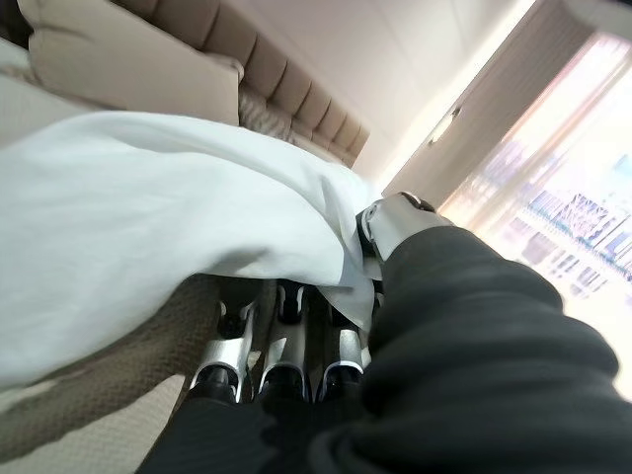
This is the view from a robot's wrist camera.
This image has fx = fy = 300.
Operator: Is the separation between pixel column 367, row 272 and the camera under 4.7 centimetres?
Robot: no
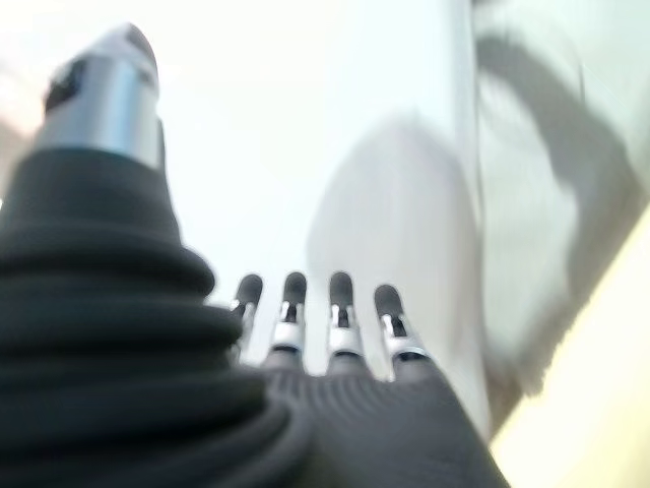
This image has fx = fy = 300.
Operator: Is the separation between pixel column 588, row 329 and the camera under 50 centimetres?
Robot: yes
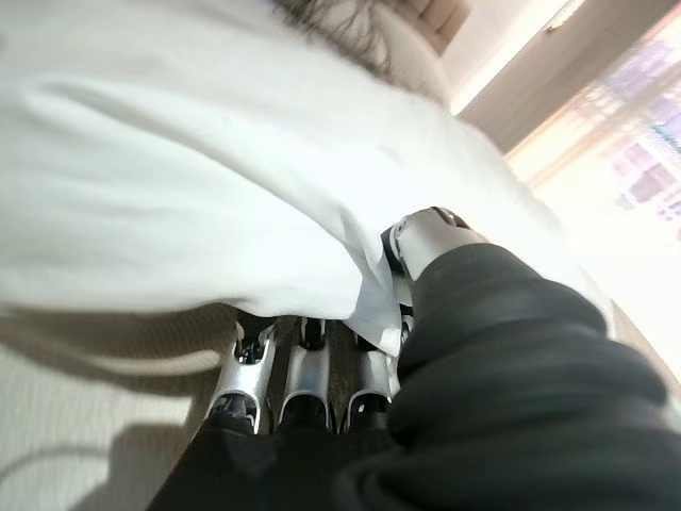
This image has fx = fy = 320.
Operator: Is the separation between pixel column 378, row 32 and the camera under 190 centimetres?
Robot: yes
